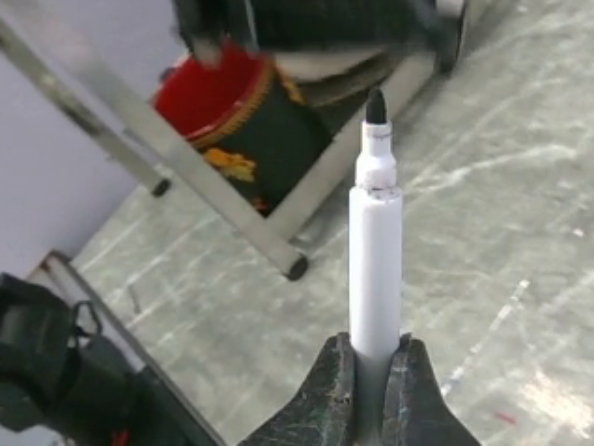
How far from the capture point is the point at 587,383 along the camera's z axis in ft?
1.278

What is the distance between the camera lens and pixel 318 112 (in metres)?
0.639

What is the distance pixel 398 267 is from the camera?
128 millimetres

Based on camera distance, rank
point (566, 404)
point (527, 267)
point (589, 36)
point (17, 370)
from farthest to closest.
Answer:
point (589, 36) → point (17, 370) → point (527, 267) → point (566, 404)

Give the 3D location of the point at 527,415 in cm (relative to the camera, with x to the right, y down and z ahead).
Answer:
(13.1, 11.0, 40.1)

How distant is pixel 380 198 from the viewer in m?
0.123

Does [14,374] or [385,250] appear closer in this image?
[385,250]

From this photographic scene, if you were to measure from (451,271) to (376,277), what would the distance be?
0.385m

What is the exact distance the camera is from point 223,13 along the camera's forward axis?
0.287 m

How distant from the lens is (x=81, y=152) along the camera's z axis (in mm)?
848

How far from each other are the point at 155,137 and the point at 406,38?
0.255 metres

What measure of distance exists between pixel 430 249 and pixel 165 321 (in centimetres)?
26.5

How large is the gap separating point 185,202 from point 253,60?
227mm

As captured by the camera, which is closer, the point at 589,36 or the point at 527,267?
the point at 527,267

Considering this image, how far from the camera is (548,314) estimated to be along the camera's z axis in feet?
1.415

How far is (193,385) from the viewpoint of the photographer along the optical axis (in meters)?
0.594

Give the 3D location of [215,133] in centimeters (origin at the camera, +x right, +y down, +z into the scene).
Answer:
(-5.6, -6.3, 53.7)

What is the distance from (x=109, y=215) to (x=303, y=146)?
37.8cm

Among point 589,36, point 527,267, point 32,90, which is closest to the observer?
point 527,267

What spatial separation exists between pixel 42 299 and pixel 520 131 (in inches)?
14.51

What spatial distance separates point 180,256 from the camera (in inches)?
28.19

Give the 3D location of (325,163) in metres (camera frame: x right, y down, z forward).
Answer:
(0.024, -0.047, 0.594)
